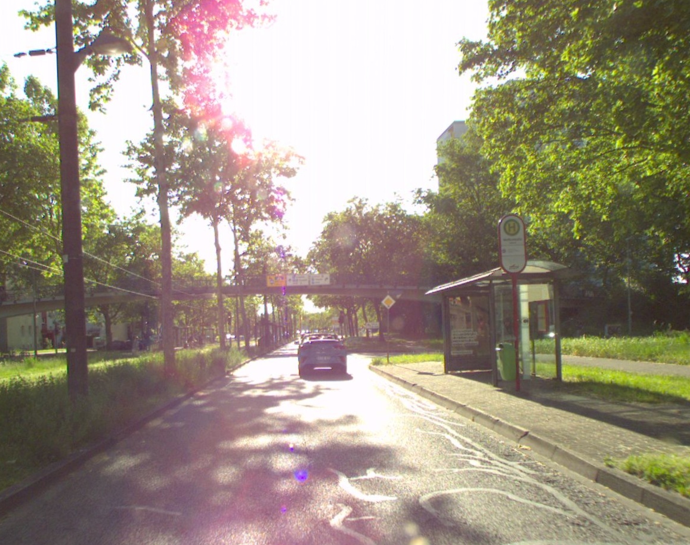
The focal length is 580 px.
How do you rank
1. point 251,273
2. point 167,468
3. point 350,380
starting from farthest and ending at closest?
point 251,273 → point 350,380 → point 167,468

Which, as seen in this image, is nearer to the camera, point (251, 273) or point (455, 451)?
point (455, 451)

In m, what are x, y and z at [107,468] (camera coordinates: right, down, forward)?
(-2.70, 2.19, 6.14)

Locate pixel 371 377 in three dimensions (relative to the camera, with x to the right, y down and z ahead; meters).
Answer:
(0.80, 3.42, 19.05)

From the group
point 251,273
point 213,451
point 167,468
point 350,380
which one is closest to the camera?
point 167,468

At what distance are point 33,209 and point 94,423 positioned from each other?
25.8 meters

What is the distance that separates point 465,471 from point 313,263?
60279mm

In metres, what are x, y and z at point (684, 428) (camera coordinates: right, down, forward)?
(4.10, 1.91, 7.41)

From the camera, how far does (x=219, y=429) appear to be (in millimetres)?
8793

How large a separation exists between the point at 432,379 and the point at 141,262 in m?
53.1

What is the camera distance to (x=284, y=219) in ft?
128

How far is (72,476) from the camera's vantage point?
5.81m

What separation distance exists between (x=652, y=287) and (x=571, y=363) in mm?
39726

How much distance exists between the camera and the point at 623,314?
2058 inches

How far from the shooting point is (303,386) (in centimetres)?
1612

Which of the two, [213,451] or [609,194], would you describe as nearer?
[213,451]

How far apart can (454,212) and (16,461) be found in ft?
213

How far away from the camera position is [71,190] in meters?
8.99

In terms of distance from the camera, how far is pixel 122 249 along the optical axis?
216 ft

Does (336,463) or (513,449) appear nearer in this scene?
(336,463)

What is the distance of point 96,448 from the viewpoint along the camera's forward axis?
6.85 metres

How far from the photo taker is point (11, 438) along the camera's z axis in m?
7.28

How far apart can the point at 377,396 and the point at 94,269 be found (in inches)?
2383
